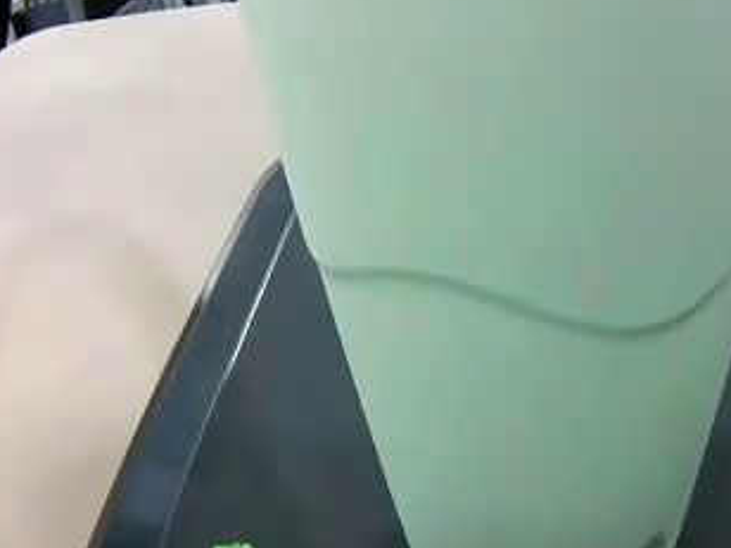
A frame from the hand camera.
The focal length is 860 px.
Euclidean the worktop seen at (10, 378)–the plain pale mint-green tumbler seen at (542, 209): 25.8 cm
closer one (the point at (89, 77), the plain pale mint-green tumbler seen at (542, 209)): the plain pale mint-green tumbler seen at (542, 209)
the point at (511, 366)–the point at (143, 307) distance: 22.8 cm
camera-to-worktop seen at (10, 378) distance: 30.1 cm
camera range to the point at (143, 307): 32.0 cm
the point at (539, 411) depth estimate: 12.4 cm
